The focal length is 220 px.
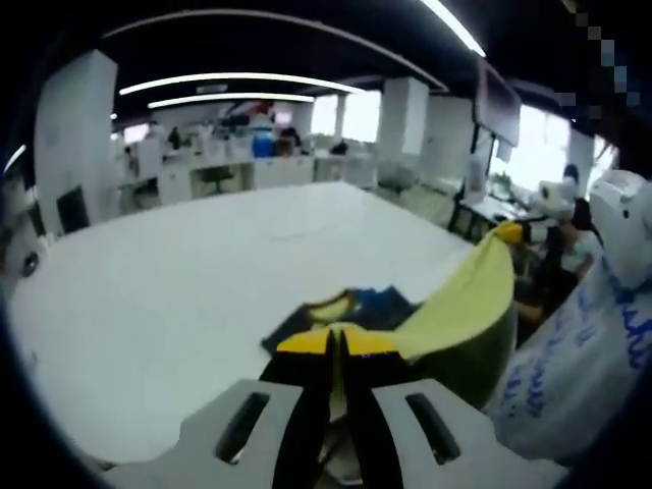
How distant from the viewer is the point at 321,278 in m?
0.573

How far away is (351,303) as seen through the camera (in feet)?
1.623

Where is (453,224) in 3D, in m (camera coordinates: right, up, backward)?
(0.662, 0.080, -1.072)

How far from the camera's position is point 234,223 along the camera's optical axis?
0.809m

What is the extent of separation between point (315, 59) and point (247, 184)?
3.249 meters

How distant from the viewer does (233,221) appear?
82.1cm

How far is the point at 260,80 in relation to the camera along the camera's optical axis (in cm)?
461.9

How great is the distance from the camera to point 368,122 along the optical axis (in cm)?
497.8

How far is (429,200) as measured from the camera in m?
4.074

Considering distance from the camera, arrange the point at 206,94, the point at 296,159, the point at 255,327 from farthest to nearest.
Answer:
the point at 206,94 > the point at 296,159 > the point at 255,327

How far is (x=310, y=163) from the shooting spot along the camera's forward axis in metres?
2.676

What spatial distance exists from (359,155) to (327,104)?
3.802 metres

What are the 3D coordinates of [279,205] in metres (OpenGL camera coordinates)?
(-0.266, 0.163, -1.016)

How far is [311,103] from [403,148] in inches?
145.44

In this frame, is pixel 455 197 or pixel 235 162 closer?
pixel 455 197

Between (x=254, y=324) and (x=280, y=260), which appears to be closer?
(x=254, y=324)

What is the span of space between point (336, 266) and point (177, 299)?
0.455 m
